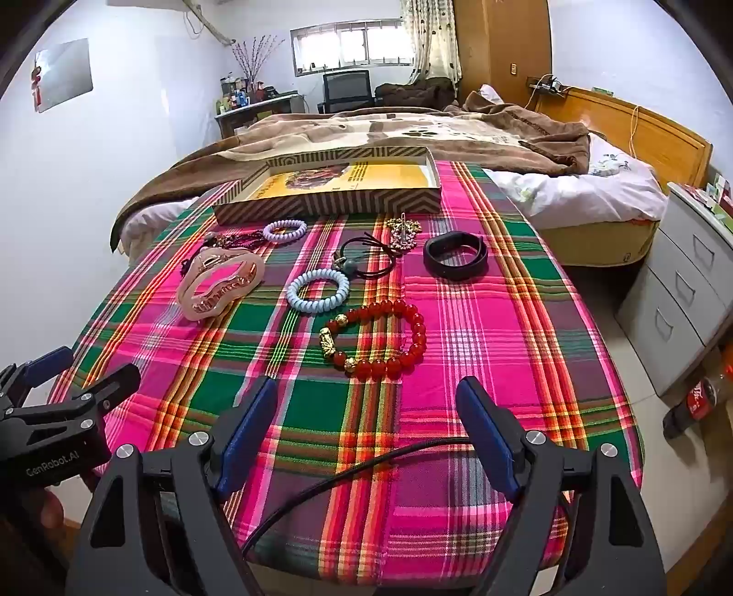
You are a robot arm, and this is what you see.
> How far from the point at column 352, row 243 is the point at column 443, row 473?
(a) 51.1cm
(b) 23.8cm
b
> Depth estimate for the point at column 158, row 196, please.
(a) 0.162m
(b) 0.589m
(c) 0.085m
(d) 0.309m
b
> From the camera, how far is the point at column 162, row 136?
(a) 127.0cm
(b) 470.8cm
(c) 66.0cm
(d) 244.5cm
a
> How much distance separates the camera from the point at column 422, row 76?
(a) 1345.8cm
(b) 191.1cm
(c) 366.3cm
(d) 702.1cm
b
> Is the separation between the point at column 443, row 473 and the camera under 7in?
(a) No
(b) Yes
b
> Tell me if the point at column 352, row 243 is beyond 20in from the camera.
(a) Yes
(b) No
b
